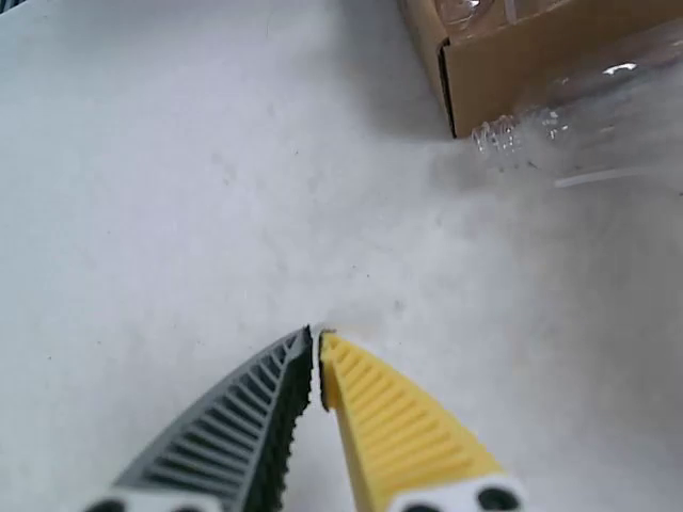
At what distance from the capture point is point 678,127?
169mm

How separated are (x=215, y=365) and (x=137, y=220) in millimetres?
83

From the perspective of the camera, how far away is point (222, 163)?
222 millimetres

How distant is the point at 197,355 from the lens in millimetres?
188

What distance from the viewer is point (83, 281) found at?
0.217m

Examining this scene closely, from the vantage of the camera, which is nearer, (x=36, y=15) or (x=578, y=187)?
(x=578, y=187)

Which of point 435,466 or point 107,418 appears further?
point 107,418

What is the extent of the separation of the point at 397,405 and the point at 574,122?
13.1cm

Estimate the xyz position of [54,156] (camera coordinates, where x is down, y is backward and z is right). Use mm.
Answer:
(-49, -249, -142)

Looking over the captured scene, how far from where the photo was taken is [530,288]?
16.2 centimetres

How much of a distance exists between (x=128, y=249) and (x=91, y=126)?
3.11 inches

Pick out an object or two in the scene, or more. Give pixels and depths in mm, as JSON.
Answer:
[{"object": "bare-necked bottle", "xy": [598, 117], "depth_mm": 175}, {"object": "desk", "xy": [161, 213], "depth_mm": 220}]

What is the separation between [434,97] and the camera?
202 millimetres

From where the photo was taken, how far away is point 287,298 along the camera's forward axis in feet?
0.613

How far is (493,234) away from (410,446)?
10.0cm

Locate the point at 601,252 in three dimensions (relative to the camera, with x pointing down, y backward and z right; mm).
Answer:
(0, -160, 89)

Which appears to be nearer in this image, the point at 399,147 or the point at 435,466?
the point at 435,466

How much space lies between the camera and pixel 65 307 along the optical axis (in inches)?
8.40
